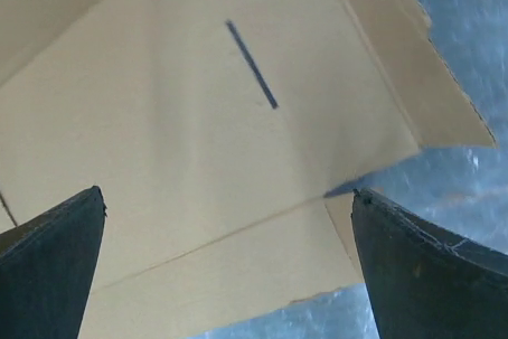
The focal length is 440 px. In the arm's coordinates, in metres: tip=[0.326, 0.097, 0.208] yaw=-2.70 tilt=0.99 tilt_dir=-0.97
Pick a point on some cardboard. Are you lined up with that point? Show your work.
Cardboard: at (95, 69)
Where the gripper would land if it went straight down: (279, 193)
Offset right in the image: about -0.138 m
Offset up in the image: about 0.093 m
Image right, in the arm's axes = (cos(yaw), sin(yaw)) = (cos(-2.70), sin(-2.70)) = (-0.904, -0.427)
Image up, in the arm's axes = (-sin(yaw), cos(yaw)) = (0.427, -0.904)
Move = offset right * image right + offset up * image up = -0.138 * (-0.904, -0.427) + 0.093 * (0.427, -0.904) = (0.164, -0.025) m
Target = tip + move = (0.326, 0.097) + (0.164, -0.025) = (0.490, 0.072) m
Distance to move = sqrt(0.164^2 + (-0.025)^2) = 0.166 m
Lined up (within 0.02 m)? 0.166 >= 0.02, so no
